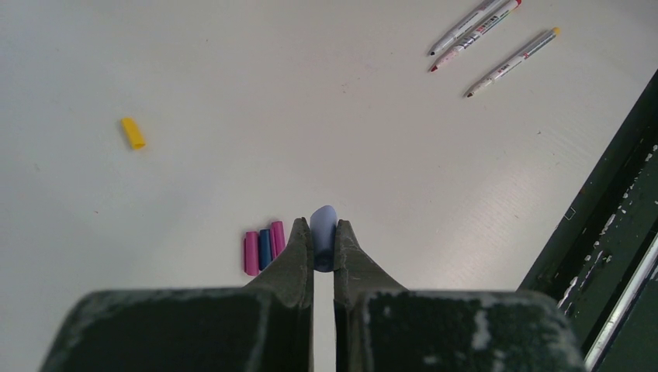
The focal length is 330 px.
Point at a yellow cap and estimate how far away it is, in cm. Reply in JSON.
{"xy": [133, 135], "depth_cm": 32.3}
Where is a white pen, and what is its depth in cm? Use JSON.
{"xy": [453, 34], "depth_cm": 35.7}
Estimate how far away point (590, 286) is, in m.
0.33
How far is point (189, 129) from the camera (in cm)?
33.4
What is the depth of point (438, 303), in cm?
3.4
